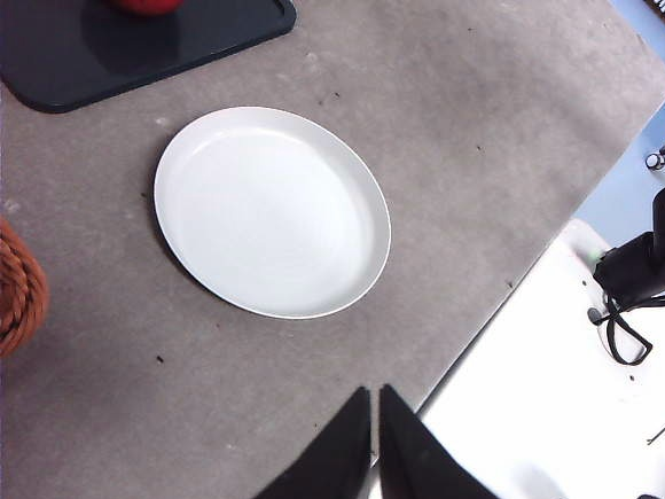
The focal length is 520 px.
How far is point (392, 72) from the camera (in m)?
0.559
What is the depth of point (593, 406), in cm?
49.1
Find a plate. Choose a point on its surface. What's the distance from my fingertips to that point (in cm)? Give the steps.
Where the fingertips would meet: pixel (379, 400), depth ≈ 12.3 cm
Plate: pixel (273, 215), depth ≈ 42.0 cm
Forward = object depth - fingertip depth = 42.0 - 12.3 = 29.7 cm
Right of the fingertips ≈ -8.3 cm
Down from the fingertips ≈ -7.9 cm
Total distance = √(forward² + right² + down²) = √(29.7² + (-8.3)² + (-7.9)²) = 31.8 cm
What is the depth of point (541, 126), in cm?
64.3
